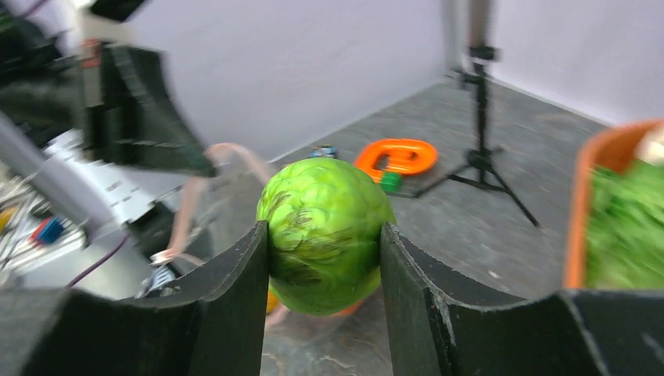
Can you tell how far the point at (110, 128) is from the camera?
27.5 cm

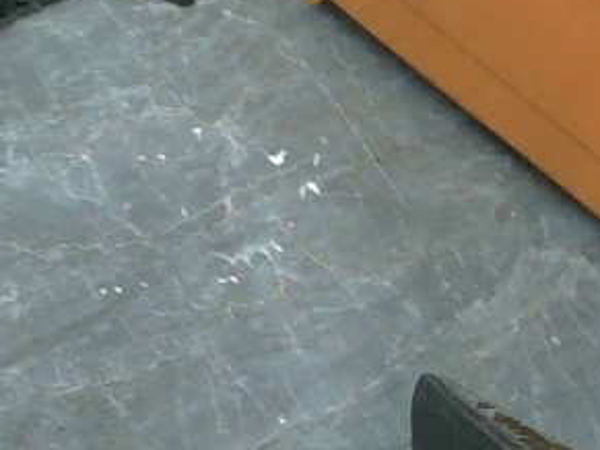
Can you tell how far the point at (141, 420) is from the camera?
41.4 cm

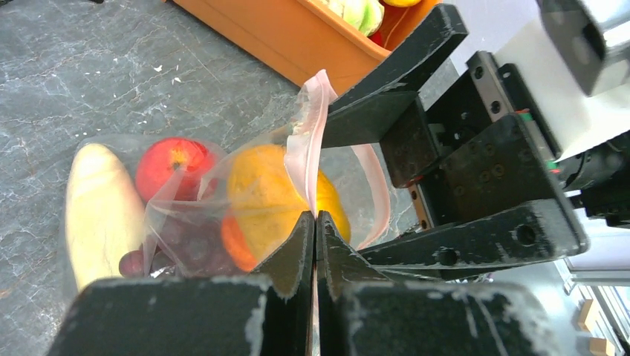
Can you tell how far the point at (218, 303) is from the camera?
3.2 cm

